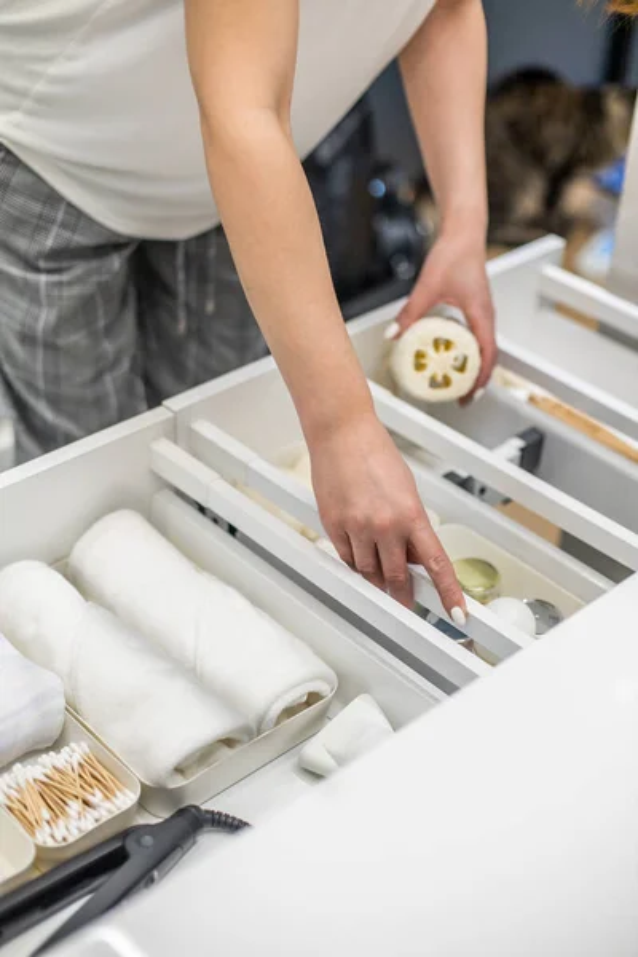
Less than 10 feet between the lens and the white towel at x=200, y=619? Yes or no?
Yes
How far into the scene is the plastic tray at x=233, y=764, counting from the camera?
4.9 feet
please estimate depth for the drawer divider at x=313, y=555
5.1 feet
